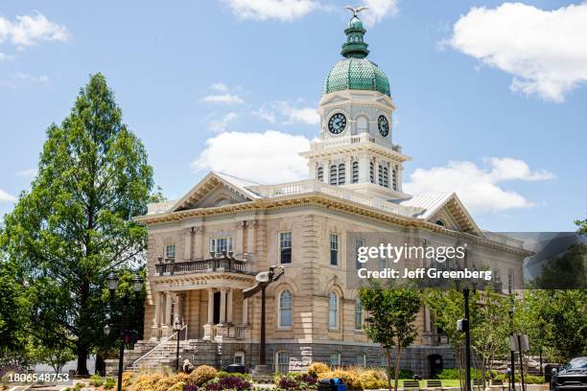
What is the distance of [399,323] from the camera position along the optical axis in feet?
141

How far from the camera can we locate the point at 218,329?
163 feet

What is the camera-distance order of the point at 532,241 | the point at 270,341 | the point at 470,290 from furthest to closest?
the point at 532,241
the point at 270,341
the point at 470,290

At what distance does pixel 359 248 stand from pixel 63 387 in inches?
787

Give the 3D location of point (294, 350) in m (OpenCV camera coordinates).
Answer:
(0.09, 9.16, 49.72)

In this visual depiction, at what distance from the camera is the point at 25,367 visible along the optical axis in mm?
77812

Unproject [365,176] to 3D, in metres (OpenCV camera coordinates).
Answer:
(5.55, -1.43, 64.38)

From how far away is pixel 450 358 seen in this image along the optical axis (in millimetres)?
57625

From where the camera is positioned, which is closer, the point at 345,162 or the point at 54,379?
the point at 54,379

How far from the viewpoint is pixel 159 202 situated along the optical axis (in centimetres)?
6012

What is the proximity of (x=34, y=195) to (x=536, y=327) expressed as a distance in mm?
33736

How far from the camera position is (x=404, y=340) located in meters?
43.1

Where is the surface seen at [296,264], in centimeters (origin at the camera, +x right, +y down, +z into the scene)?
(20, 418, 5056)

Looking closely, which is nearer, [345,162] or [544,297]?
[544,297]

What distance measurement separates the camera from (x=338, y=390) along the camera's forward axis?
34.1 meters

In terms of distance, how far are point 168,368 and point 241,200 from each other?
42.6ft

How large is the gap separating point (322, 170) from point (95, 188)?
18.2m

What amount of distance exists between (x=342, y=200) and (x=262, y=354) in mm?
12701

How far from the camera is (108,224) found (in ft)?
189

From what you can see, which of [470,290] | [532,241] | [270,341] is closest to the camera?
[470,290]

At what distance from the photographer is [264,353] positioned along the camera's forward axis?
4312 cm

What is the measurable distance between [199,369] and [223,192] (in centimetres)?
1790

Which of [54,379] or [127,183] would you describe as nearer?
[54,379]
